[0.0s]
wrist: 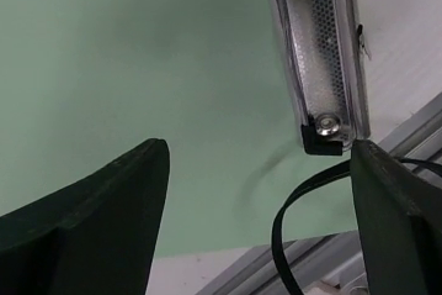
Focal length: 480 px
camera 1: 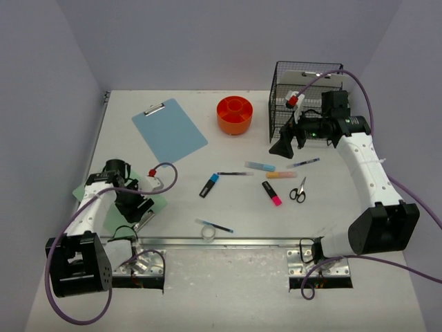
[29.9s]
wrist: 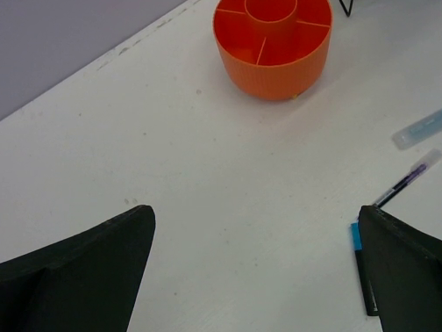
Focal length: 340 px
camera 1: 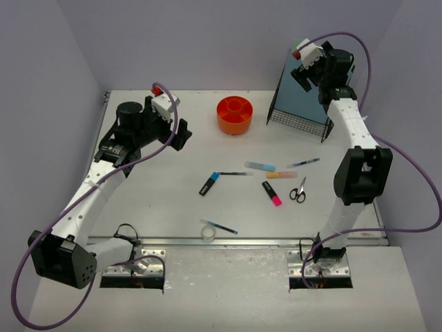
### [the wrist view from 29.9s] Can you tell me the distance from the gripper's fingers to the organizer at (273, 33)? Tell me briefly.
About 31.0 centimeters.

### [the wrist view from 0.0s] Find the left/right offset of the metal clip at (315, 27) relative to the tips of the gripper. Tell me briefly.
2.0 centimeters to the right, roughly.

